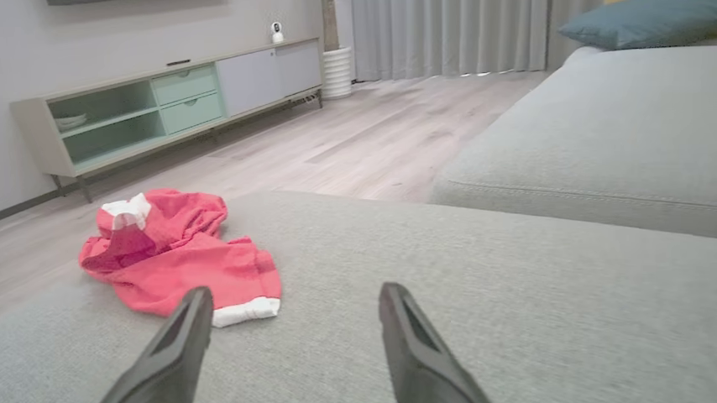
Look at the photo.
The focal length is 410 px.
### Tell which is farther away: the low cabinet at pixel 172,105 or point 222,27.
Point 222,27.

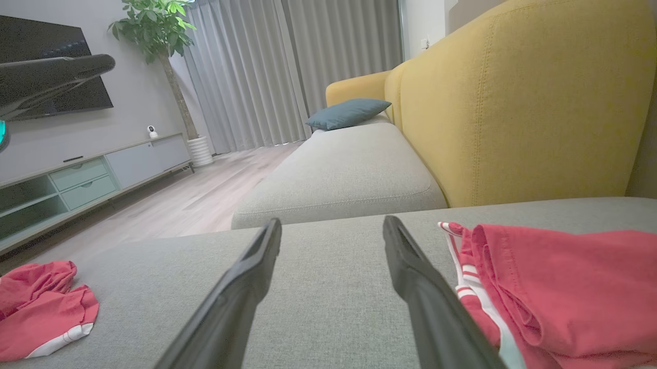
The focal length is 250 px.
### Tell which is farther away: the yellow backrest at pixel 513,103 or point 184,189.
Point 184,189.

